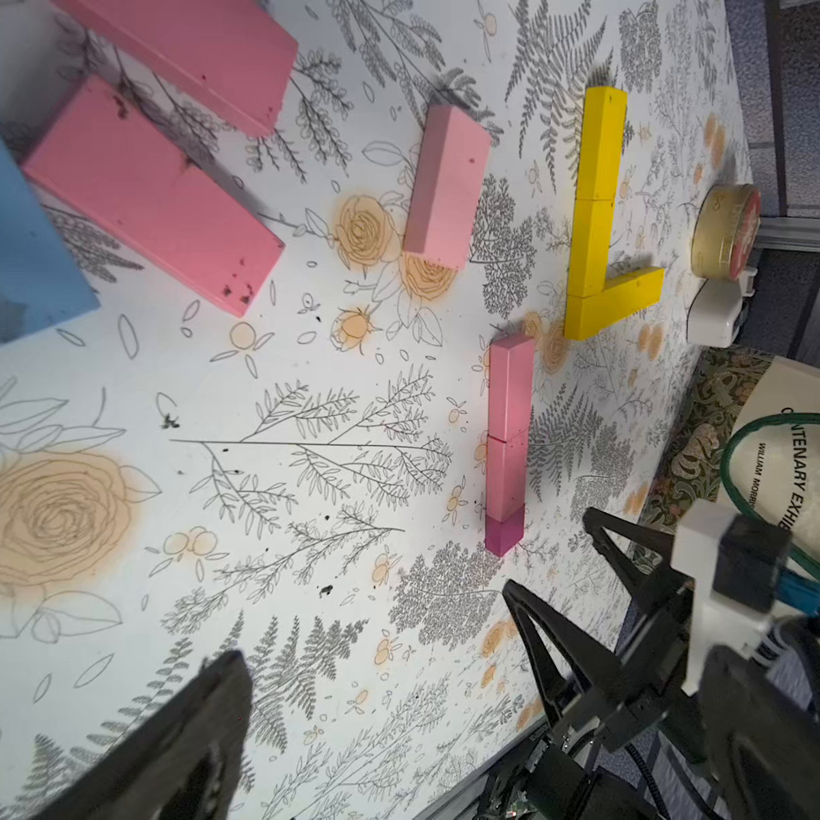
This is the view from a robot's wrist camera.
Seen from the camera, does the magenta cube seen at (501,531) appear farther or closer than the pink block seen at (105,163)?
farther
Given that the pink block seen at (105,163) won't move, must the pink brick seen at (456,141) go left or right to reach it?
left
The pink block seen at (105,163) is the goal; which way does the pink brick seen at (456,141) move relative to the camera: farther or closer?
closer
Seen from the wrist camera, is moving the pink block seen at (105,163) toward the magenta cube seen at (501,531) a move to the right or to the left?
right
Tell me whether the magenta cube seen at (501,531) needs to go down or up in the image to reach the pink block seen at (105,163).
up
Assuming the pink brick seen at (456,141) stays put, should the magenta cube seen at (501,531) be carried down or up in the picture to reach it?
up
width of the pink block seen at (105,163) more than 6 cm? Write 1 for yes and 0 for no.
0
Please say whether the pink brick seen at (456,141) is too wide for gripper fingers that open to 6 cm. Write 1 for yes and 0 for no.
0
